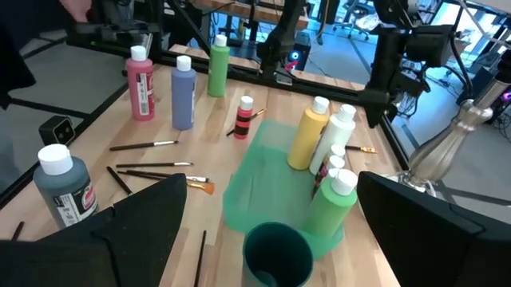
Estimate how far from the lens the yellow bottle @ [314, 116] is. A rough figure will do. -> 48 cm
How far from the tips of my gripper is the dark-grey bottle @ [66, 183]? A rough figure will do. -> 28 cm
how much to nudge the hand left or right for the yellow bottle @ [314, 116]
A rough figure will do. -> right 10 cm
